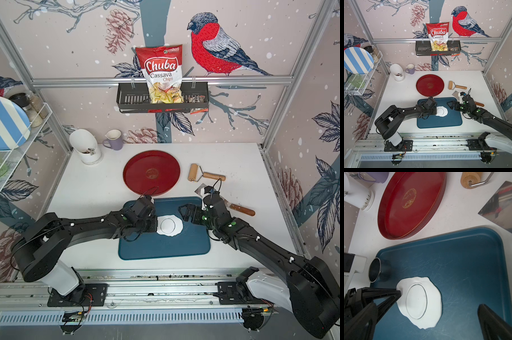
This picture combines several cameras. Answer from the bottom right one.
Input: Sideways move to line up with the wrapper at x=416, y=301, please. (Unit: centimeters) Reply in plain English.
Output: For the fingers to line up with the wrapper at x=416, y=301, the hand should shift 3.5 cm left.
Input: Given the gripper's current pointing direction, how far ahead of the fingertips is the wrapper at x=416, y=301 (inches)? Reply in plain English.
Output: Along the tool axis, the wrapper at x=416, y=301 sits beyond the tool tip by 3.4 in.
